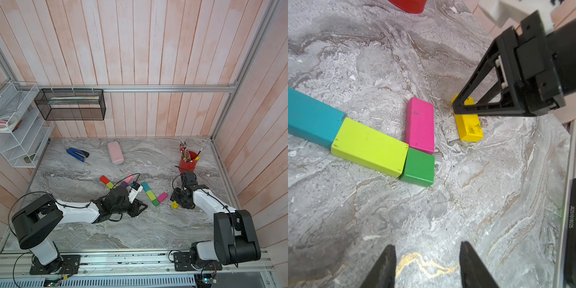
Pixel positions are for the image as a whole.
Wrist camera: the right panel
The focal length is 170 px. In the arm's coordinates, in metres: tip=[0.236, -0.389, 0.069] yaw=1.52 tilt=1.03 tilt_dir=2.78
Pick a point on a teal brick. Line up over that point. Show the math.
Teal brick: at (292, 112)
Spot straight below the gripper: (397, 249)
Offset right in the picture ≈ -0.094 m
Offset up in the picture ≈ 0.083 m
Picture right, in the arm's axes = (cos(yaw), sin(yaw)) = (cos(1.52), sin(1.52)) = (0.051, 0.999)
Picture up, in the arm's axes = (-sin(yaw), cos(yaw)) = (-0.999, 0.051)
Move = offset right * picture right + offset up * picture up = -0.094 * (0.051, 0.999) + 0.083 * (-0.999, 0.051) = (-0.088, -0.090) m
Goal = tip + move = (0.236, -0.389) + (-0.088, -0.090) = (0.148, -0.479) m
Distance to move = sqrt((-0.088)^2 + (-0.090)^2) = 0.126 m
Lined up before moving (within 0.02 m)? 0.126 >= 0.02, so no
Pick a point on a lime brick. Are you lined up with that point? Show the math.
Lime brick: at (370, 147)
Spot straight below the gripper: (397, 249)
Offset right in the picture ≈ -0.037 m
Offset up in the picture ≈ 0.071 m
Picture right, in the arm's axes = (cos(yaw), sin(yaw)) = (cos(1.52), sin(1.52)) = (0.051, 0.999)
Picture up, in the arm's axes = (-sin(yaw), cos(yaw)) = (-0.999, 0.051)
Move = offset right * picture right + offset up * picture up = -0.037 * (0.051, 0.999) + 0.071 * (-0.999, 0.051) = (-0.073, -0.033) m
Goal = tip + move = (0.236, -0.389) + (-0.073, -0.033) = (0.163, -0.422) m
Distance to move = sqrt((-0.073)^2 + (-0.033)^2) = 0.080 m
Lined up (within 0.02 m)? 0.080 >= 0.02, so no
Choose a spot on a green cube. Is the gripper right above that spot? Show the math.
Green cube: at (417, 167)
Spot straight below the gripper: (397, 249)
Offset right in the picture ≈ 0.008 m
Offset up in the picture ≈ 0.063 m
Picture right, in the arm's axes = (cos(yaw), sin(yaw)) = (cos(1.52), sin(1.52)) = (0.051, 0.999)
Picture up, in the arm's axes = (-sin(yaw), cos(yaw)) = (-0.999, 0.051)
Move = offset right * picture right + offset up * picture up = 0.008 * (0.051, 0.999) + 0.063 * (-0.999, 0.051) = (-0.063, 0.011) m
Goal = tip + move = (0.236, -0.389) + (-0.063, 0.011) = (0.173, -0.378) m
Distance to move = sqrt((-0.063)^2 + 0.011^2) = 0.064 m
Lined up (within 0.02 m)? 0.064 >= 0.02, so no
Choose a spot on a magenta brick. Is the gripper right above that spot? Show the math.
Magenta brick: at (420, 124)
Spot straight below the gripper: (397, 249)
Offset right in the picture ≈ 0.008 m
Offset up in the picture ≈ 0.109 m
Picture right, in the arm's axes = (cos(yaw), sin(yaw)) = (cos(1.52), sin(1.52)) = (0.051, 0.999)
Picture up, in the arm's axes = (-sin(yaw), cos(yaw)) = (-0.999, 0.051)
Move = offset right * picture right + offset up * picture up = 0.008 * (0.051, 0.999) + 0.109 * (-0.999, 0.051) = (-0.108, 0.014) m
Goal = tip + move = (0.236, -0.389) + (-0.108, 0.014) = (0.128, -0.375) m
Distance to move = sqrt((-0.108)^2 + 0.014^2) = 0.109 m
Lined up (within 0.02 m)? 0.109 >= 0.02, so no
